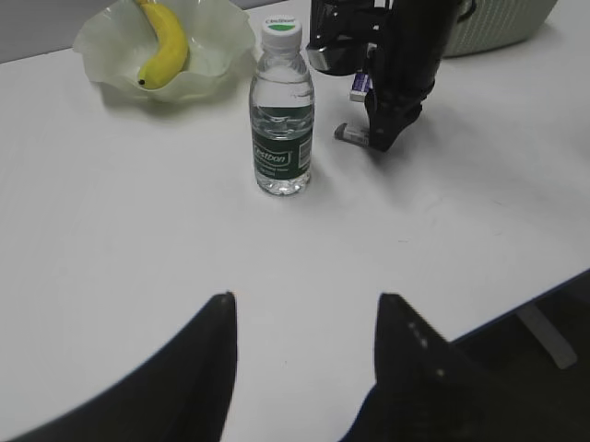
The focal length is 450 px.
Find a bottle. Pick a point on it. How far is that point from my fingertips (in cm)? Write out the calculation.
Where the fingertips would meet: at (305, 338), depth ≈ 12.0 cm
Bottle: at (281, 87), depth ≈ 35.4 cm
Ahead = object depth - fingertip depth = 35.4 - 12.0 = 23.4 cm
Right of the fingertips ≈ -1.3 cm
Down from the fingertips ≈ -12.6 cm
Total distance = √(ahead² + right² + down²) = √(23.4² + (-1.3)² + (-12.6)²) = 26.6 cm
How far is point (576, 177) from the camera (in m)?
0.480
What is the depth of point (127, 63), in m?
0.592
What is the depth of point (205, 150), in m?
0.498
